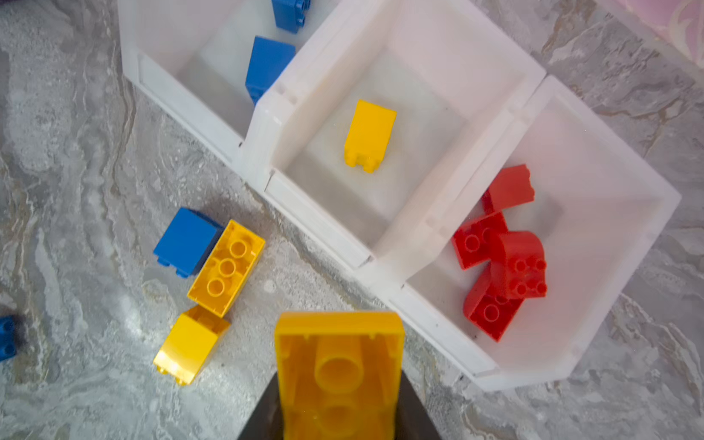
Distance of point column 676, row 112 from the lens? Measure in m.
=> approx. 0.306 meters
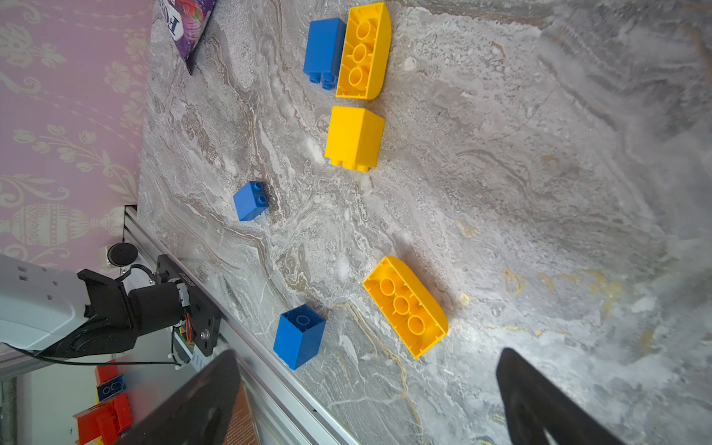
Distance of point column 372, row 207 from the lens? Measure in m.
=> approx. 0.230 meters
